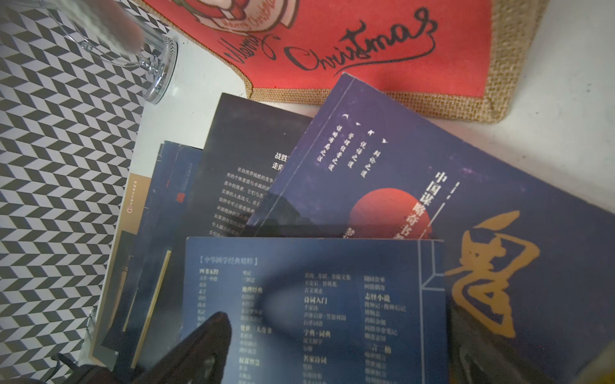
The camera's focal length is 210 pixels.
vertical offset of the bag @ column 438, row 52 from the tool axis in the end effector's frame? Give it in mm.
Move 100mm up.
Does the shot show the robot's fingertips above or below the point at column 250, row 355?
In the shot, the robot's fingertips are above the point at column 250, row 355.
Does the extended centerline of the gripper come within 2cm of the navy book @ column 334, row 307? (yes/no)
Yes
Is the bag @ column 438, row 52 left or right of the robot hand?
Hmm, right.
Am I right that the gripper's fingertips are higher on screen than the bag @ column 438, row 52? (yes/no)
No.
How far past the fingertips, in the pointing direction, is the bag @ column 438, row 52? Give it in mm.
Around 62mm forward.
